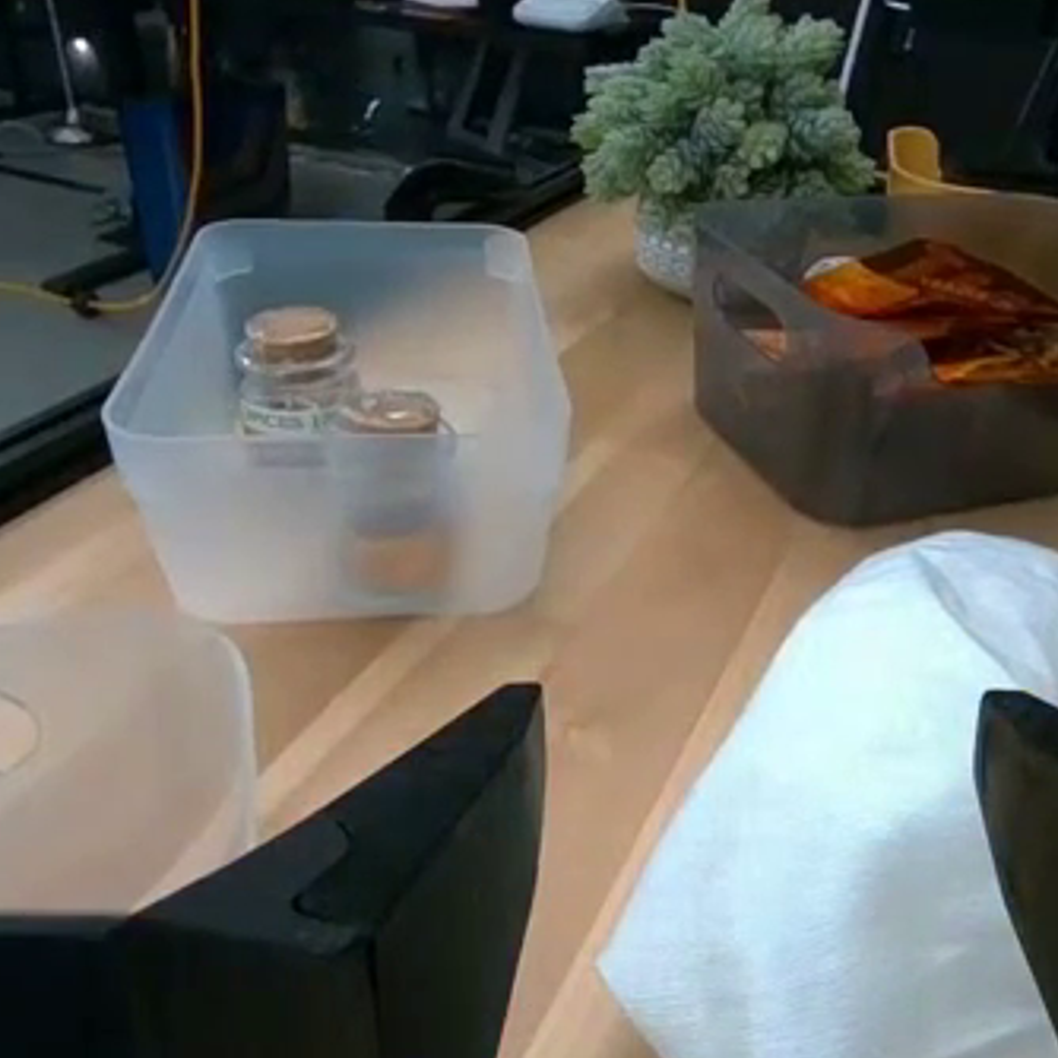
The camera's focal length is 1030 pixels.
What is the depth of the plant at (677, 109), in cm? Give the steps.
Physical size ≈ 13.0 cm
Edges: (573, 128), (835, 82)
Size in the image = √((835 - 573)² + (128 - 82)²) = 266 px
Depth = focal length × physical size / size in the image = 1030 × 13.0 / 266 = 50.3 cm
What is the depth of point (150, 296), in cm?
284.2
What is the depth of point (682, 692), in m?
0.31
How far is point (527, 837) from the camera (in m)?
0.10
